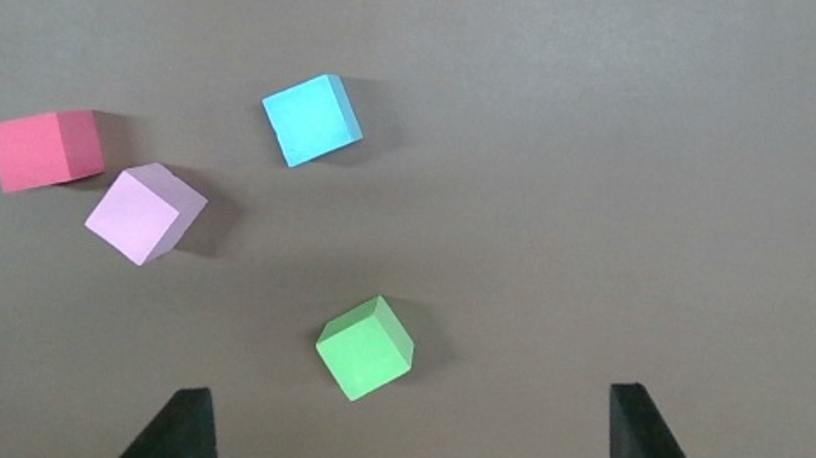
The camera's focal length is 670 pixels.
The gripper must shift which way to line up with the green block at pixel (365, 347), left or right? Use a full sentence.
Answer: Measured against the claw, the green block at pixel (365, 347) lies left.
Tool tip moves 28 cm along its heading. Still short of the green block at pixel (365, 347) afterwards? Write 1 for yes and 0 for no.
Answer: 1
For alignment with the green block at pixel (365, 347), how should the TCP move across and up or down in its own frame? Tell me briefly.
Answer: Go 6.5 cm to the left and 15.6 cm down.
